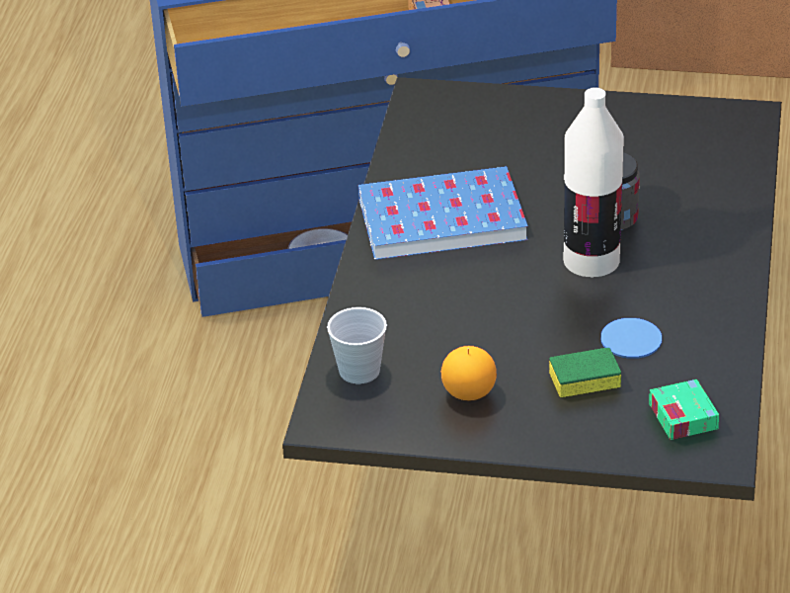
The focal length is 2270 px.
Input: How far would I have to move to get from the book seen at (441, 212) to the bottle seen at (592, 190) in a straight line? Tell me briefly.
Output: Close to 1.0 ft.
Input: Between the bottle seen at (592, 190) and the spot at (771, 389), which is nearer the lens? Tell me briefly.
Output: The bottle seen at (592, 190), I think.
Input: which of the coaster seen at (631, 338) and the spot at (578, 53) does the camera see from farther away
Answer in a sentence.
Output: The spot at (578, 53) is the more distant one.
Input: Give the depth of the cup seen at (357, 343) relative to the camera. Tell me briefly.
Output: About 10.8 ft from the camera.
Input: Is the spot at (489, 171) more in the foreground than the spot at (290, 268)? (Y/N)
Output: Y
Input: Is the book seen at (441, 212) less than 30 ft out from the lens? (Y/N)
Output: Y
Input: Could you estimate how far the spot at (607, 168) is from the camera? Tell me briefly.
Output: 11.2 ft, roughly.
